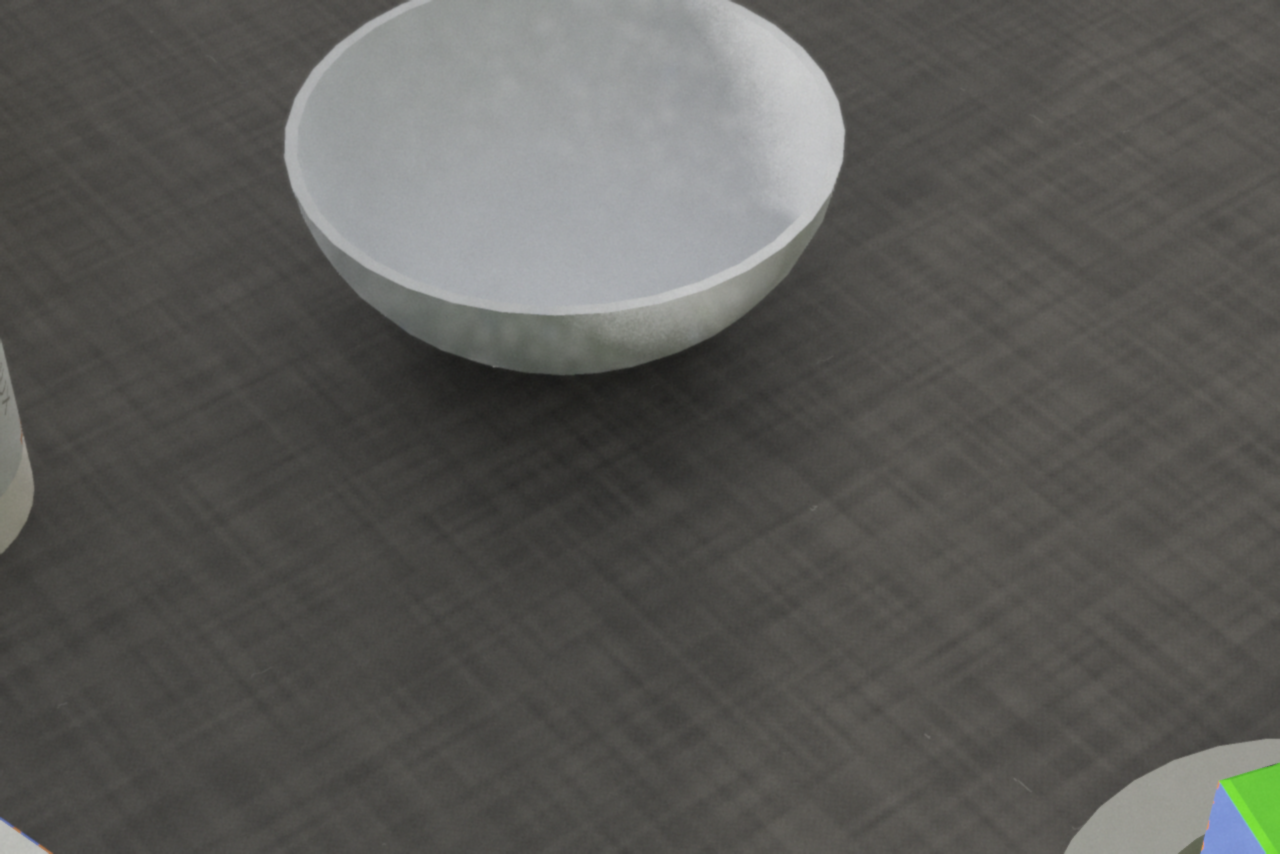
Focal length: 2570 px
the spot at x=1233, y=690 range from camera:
55.9 centimetres.
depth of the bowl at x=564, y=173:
68.0 centimetres.
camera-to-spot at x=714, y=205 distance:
66.4 centimetres.
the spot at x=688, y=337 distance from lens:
59.7 centimetres.
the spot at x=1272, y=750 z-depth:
48.6 centimetres.
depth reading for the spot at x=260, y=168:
69.0 centimetres.
